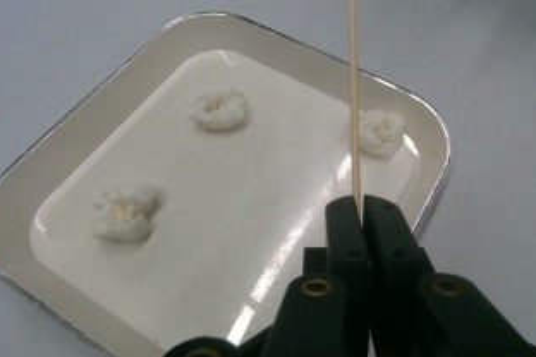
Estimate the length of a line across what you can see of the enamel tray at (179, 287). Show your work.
True size ≈ 15.1 cm
Edges: (77, 332), (281, 37)
Apparent size = √((281 − 77)² + (332 − 37)²) = 359 px
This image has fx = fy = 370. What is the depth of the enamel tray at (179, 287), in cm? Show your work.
Distance from the camera = focal length × true size / apparent size = 370 × 15.1 / 359 = 15.6 cm
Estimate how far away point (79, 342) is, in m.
0.139
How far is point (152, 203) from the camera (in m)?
0.160
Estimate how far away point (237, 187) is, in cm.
16.4
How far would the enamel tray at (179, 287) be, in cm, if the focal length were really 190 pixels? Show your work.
Distance from the camera = focal length × true size / apparent size = 190 × 15.1 / 359 = 8.0 cm
